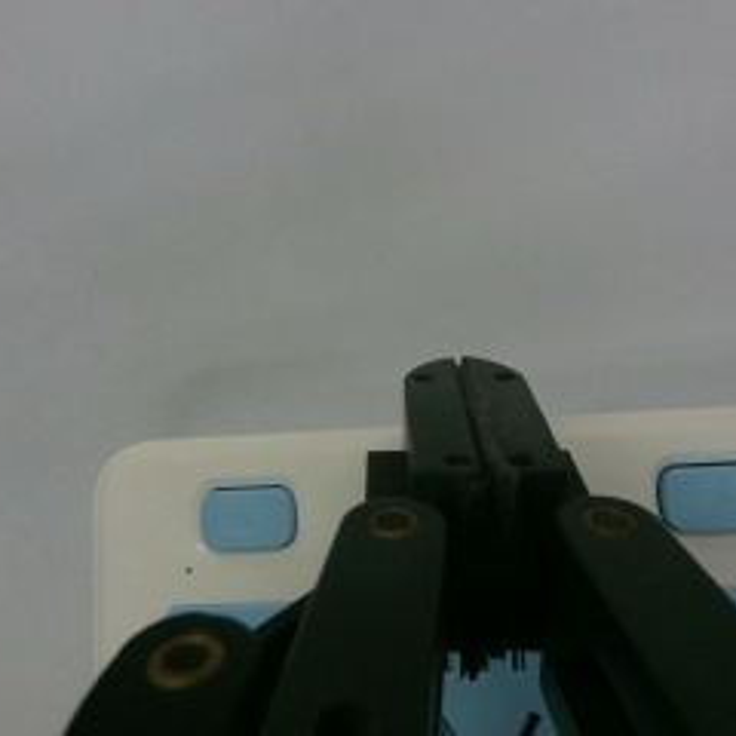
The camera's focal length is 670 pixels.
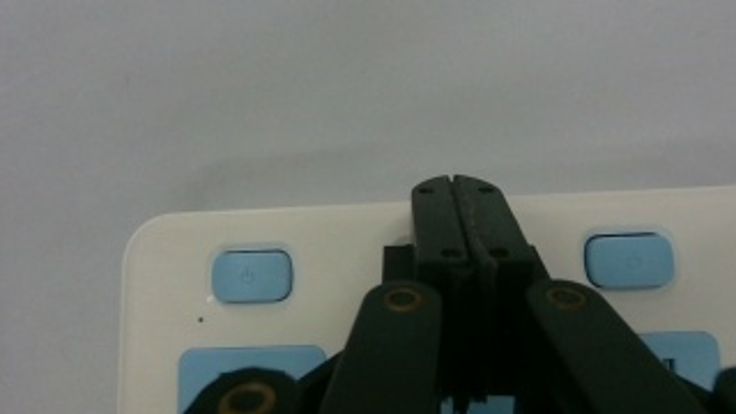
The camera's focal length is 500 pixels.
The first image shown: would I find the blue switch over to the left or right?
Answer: left
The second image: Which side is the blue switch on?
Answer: right
